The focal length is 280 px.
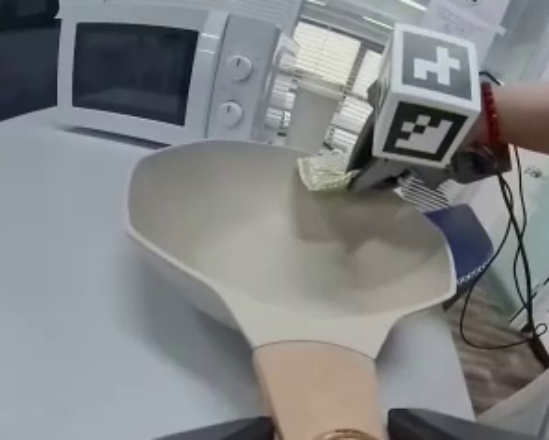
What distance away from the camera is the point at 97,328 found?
0.202m

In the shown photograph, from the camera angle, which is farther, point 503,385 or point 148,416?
point 503,385

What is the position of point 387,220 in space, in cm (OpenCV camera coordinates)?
(12.9, -0.2, 30.5)

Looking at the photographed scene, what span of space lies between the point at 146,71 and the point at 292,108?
0.272 metres

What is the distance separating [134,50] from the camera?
0.468 meters

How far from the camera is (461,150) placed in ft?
0.758

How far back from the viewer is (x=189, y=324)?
0.221m

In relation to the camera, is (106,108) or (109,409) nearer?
(109,409)

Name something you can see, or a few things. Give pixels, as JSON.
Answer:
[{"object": "tan wooden handle", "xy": [320, 394]}]

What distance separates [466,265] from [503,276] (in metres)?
1.655

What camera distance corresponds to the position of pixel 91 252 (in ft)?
0.898

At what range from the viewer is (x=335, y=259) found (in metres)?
0.318

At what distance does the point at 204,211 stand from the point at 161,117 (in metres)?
0.346

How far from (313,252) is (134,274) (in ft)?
0.642

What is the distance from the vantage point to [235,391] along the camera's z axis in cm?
17.7

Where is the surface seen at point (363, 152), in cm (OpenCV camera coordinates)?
(10.4, -8.4, 32.5)

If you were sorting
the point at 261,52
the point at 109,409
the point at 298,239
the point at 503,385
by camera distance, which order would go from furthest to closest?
1. the point at 503,385
2. the point at 261,52
3. the point at 298,239
4. the point at 109,409

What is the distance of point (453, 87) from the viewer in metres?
0.161
